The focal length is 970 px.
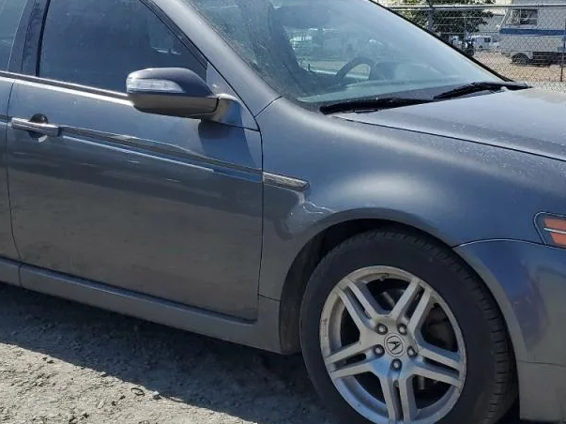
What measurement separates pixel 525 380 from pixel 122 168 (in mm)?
1737

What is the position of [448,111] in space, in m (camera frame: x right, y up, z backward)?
(0.60, 0.37, -3.54)

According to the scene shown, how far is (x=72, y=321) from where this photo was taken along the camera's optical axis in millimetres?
4627

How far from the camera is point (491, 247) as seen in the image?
9.56ft

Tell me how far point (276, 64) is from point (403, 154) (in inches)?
30.1

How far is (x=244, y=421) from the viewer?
139 inches

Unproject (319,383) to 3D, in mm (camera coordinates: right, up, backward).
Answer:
(129, -604, -3379)

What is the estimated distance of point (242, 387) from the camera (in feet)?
12.6

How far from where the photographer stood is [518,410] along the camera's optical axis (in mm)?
3399

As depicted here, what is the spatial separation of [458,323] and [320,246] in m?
0.62

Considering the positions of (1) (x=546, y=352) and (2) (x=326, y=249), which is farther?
(2) (x=326, y=249)

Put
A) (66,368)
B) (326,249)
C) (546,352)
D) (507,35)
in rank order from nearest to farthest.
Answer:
(546,352)
(326,249)
(66,368)
(507,35)

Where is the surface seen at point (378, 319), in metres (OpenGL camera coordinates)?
(0.32, -0.36, -3.19)

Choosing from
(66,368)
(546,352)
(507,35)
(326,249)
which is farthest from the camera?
(507,35)

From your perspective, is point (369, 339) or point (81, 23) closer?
point (369, 339)

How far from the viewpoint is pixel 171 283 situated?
3.72m

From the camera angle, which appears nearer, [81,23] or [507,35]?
[81,23]

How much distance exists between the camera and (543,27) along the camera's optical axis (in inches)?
1200

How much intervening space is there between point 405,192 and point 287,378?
1186mm

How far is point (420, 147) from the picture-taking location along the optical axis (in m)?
3.18

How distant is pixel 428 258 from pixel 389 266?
0.15 meters

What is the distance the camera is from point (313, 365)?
11.1 feet

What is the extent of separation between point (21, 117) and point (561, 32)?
1050 inches
